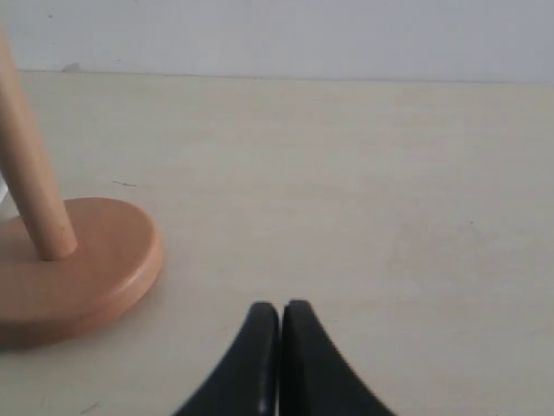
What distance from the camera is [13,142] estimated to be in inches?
11.39

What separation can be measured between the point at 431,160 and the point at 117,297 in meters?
0.318

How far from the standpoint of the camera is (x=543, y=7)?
1.991ft

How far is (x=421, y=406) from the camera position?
11.82 inches

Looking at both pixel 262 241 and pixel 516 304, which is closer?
pixel 516 304

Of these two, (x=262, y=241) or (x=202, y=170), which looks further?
(x=202, y=170)

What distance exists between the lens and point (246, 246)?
0.407m

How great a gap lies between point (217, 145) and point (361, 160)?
139mm

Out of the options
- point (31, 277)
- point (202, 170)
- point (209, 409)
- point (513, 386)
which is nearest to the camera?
point (209, 409)

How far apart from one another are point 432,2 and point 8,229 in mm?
489

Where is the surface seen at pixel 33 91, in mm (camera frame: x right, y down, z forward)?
(-273, -131, 618)

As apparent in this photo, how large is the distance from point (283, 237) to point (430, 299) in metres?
0.117

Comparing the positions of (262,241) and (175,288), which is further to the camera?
(262,241)

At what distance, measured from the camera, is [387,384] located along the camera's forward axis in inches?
12.27

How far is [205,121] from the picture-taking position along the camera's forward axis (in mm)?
571

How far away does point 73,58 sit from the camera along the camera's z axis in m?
0.655

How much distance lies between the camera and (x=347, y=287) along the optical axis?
37.4 cm

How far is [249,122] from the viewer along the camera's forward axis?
0.571 metres

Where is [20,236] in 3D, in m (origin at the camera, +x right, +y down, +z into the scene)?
(-0.176, 0.019, 0.380)

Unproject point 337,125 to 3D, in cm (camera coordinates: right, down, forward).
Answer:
(6.4, -8.7, 56.9)

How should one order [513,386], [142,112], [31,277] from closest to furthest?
[513,386] < [31,277] < [142,112]

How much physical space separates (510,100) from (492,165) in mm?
164

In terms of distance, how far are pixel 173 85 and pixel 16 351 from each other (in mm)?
393
